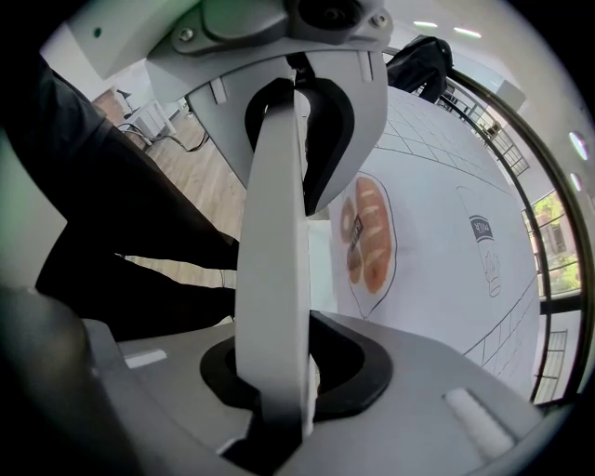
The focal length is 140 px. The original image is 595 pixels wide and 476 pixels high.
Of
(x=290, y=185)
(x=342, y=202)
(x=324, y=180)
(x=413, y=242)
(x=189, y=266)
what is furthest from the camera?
(x=189, y=266)

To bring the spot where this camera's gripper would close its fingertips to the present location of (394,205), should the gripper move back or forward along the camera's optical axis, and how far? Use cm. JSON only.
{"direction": "forward", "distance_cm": 3.2}

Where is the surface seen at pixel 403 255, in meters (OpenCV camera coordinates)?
(0.106, 0.014, 0.120)

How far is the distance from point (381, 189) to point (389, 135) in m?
0.144

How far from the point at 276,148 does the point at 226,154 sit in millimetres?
29

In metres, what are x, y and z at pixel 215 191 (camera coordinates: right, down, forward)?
(-0.655, -0.393, 0.987)

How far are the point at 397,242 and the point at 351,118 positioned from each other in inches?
4.68

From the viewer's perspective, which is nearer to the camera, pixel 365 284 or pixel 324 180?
pixel 324 180

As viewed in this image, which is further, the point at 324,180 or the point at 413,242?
the point at 413,242

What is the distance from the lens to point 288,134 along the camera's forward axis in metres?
0.075

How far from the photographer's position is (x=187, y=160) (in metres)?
1.132

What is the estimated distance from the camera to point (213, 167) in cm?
106.7

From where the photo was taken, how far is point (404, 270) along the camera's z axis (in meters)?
0.116

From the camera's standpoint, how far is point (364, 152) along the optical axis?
7.3 centimetres

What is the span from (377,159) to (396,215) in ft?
0.292

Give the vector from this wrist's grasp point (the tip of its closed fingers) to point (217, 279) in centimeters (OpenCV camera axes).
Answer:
(-52.7, 19.8, 73.3)

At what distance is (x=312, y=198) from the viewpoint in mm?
99

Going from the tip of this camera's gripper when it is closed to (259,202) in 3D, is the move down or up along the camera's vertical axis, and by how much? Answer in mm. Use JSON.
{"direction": "up", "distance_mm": 70}

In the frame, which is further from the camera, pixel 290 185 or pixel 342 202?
pixel 342 202

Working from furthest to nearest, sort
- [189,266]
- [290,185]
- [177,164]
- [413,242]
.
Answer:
[177,164]
[189,266]
[413,242]
[290,185]

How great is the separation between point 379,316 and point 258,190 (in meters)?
0.138

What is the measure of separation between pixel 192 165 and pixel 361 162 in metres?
1.638

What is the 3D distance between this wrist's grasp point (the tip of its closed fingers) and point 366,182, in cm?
15.6

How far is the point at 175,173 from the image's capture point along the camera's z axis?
3.572 feet

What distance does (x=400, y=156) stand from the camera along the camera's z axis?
0.166 meters

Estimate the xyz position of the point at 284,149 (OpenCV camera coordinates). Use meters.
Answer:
(-0.008, -0.052, 0.071)

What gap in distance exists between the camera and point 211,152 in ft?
3.730
